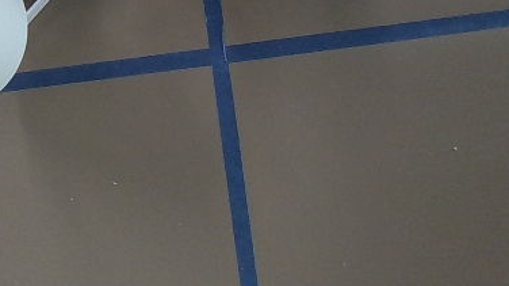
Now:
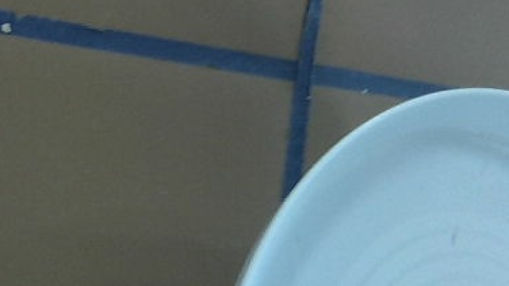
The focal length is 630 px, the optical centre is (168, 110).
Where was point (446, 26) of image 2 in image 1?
out of view
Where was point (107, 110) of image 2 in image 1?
out of view
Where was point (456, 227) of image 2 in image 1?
out of view
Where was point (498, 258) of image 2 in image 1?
out of view
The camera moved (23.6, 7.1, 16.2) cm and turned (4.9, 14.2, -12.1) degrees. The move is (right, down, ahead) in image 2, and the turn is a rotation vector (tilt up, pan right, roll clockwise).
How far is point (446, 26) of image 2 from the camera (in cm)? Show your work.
In image 1: out of view, so can't triangulate
Depth by eye ≈ 30.6 cm
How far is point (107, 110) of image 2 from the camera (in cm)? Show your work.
In image 1: out of view, so can't triangulate
Depth by eye ≈ 25.9 cm
